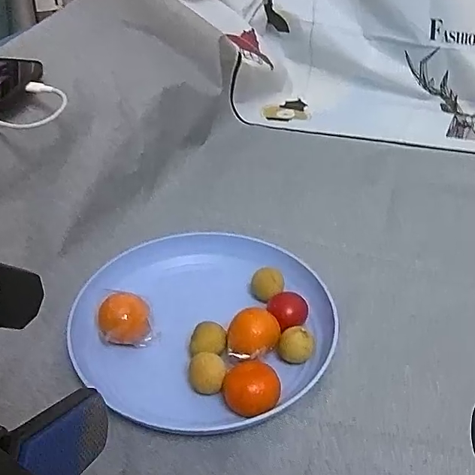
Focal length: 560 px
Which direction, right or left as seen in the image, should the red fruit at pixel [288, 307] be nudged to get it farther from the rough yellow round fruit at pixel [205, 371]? right
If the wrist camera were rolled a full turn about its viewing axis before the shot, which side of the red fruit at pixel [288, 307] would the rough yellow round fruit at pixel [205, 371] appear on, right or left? left
